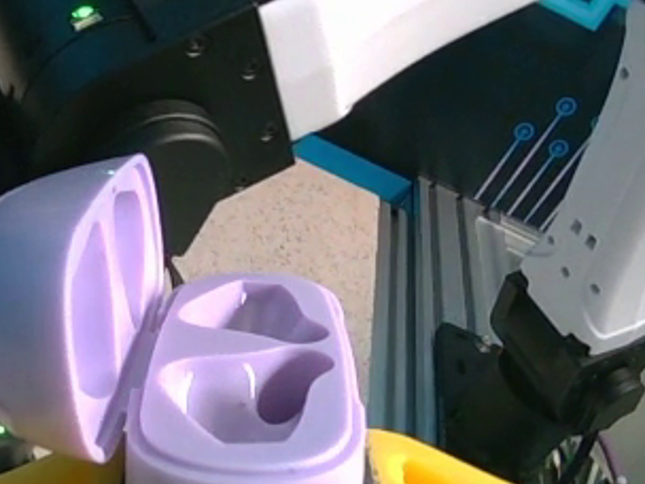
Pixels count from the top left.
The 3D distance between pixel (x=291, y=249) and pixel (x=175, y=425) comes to 57.0 centimetres.
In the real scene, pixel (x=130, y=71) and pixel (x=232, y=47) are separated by 2.4 centimetres, point to point.
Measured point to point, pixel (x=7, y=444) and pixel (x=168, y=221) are 11.4 centimetres apart.
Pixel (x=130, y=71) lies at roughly 17.7 centimetres from the camera.
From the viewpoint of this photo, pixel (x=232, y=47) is 18.6 centimetres away.
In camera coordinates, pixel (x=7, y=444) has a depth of 25.9 centimetres.
